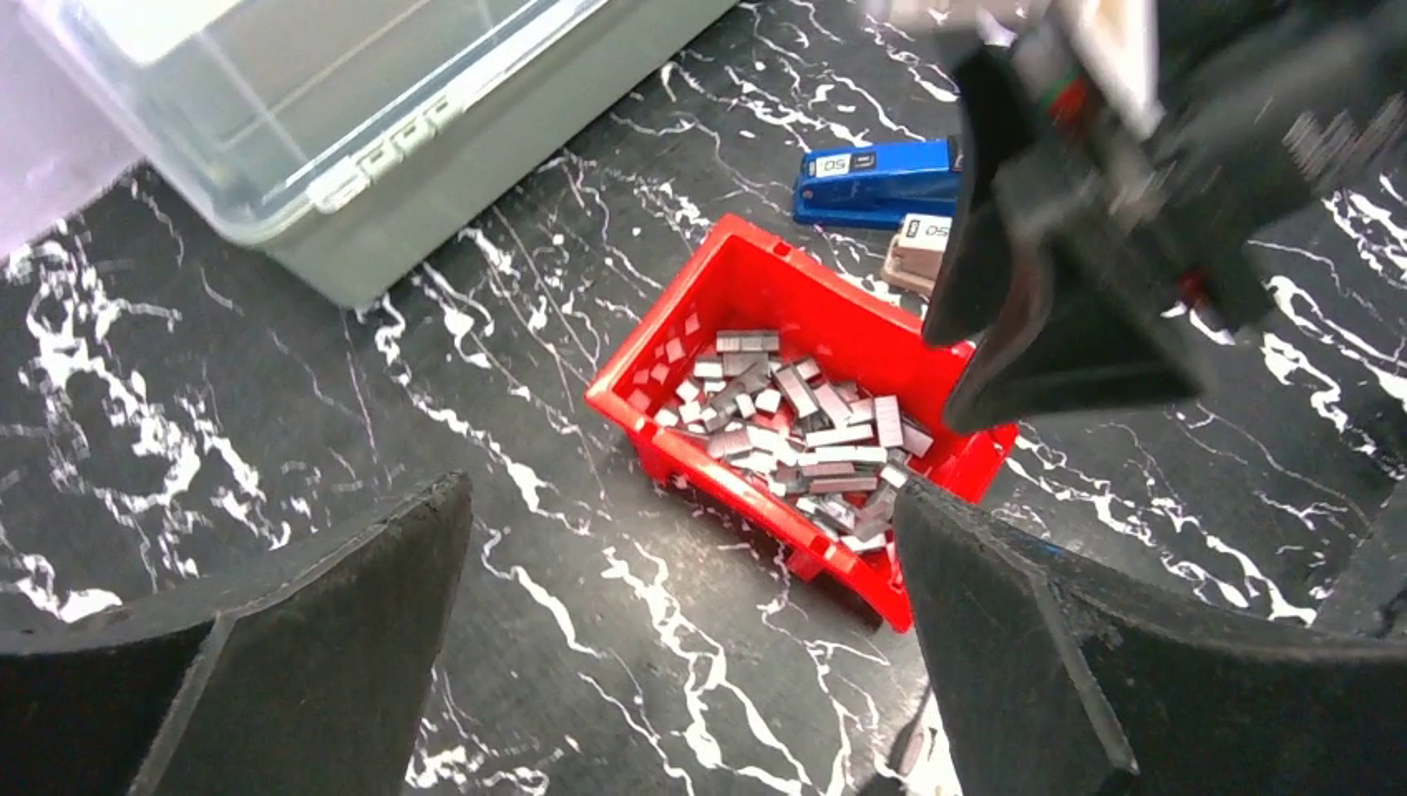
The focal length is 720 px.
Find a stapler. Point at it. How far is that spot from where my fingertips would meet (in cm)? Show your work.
Where the fingertips would meet: pixel (678, 490), depth ≈ 14.9 cm
Stapler: pixel (876, 183), depth ≈ 41.2 cm
Forward = object depth - fingertip depth = 41.2 - 14.9 = 26.3 cm
Right of the fingertips ≈ 11.0 cm
Down from the fingertips ≈ -14.5 cm
Straight-line distance = √(forward² + right² + down²) = √(26.3² + 11.0² + (-14.5)²) = 32.0 cm
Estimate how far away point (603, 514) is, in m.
0.385
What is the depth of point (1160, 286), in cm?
17.3
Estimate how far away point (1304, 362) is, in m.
0.403
